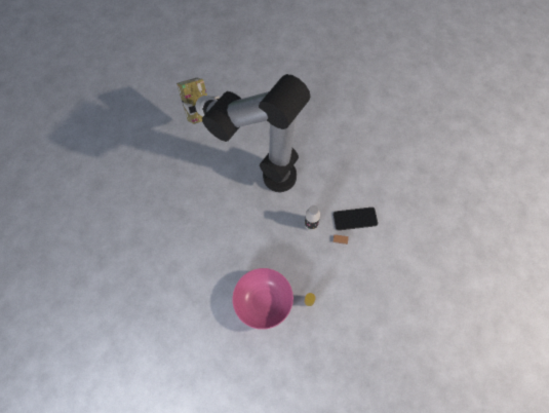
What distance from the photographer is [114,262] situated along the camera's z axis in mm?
1412

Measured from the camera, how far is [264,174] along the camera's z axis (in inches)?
58.52

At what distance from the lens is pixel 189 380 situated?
1.25 meters

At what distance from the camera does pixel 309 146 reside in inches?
61.64

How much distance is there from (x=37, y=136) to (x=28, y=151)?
0.240ft

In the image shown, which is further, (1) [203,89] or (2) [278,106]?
(1) [203,89]

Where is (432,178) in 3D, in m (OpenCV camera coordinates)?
(0.594, -0.106, 1.495)

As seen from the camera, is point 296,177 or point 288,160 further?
point 296,177

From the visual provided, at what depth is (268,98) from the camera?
1.03m

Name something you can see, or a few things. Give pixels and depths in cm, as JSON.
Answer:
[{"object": "bottle", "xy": [312, 218], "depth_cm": 133.2}, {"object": "bowl", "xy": [263, 298], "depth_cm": 134.1}, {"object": "phone", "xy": [355, 218], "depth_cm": 143.5}]

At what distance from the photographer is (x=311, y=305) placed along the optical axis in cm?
132.0

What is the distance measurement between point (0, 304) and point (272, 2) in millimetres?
1644

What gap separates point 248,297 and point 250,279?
0.06m

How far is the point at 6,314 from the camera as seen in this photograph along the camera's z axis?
1.35 meters

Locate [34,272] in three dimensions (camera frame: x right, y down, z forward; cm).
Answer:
(-83.6, 23.1, 140.8)

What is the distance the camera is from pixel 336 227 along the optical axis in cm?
142.5

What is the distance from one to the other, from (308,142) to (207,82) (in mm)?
508

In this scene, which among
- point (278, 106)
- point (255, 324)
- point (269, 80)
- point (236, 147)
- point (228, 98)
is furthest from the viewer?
point (269, 80)
